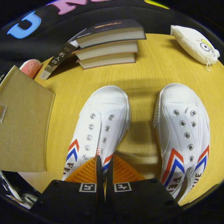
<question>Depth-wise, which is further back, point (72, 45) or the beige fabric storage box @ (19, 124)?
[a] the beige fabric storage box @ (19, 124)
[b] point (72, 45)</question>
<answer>b</answer>
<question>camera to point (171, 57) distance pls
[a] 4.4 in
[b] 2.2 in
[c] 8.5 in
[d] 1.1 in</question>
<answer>c</answer>
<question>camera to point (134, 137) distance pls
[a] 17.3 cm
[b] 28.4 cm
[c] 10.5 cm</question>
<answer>a</answer>
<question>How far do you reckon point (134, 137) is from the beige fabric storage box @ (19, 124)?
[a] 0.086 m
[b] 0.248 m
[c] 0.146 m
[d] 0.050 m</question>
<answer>b</answer>
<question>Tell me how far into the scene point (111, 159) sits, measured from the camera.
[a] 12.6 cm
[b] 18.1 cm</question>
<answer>a</answer>
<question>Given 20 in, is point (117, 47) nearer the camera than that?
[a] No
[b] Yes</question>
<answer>b</answer>
